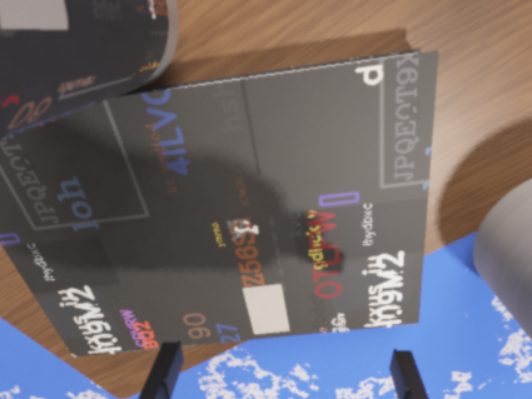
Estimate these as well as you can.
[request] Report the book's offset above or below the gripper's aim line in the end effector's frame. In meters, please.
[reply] up 0.048
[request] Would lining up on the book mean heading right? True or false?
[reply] false
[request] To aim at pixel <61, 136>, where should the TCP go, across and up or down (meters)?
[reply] left 0.101, up 0.082
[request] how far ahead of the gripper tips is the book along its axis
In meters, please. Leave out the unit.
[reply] 0.048
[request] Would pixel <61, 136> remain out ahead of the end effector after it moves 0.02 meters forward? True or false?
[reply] true
